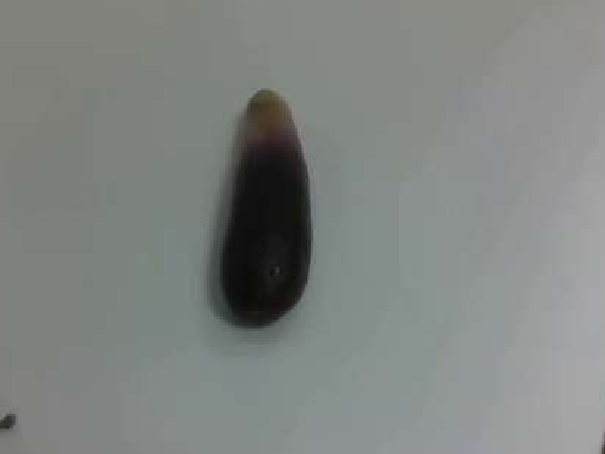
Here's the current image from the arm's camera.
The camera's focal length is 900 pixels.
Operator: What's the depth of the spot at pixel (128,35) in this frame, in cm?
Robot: 57.1 centimeters
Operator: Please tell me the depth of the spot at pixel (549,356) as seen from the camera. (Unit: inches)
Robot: 16.5 inches
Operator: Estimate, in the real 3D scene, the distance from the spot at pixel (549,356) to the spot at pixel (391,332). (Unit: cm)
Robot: 7.3 centimeters
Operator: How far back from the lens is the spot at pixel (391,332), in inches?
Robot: 16.8 inches
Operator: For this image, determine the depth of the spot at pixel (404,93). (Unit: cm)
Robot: 53.1 centimeters
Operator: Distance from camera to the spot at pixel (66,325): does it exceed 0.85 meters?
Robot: no
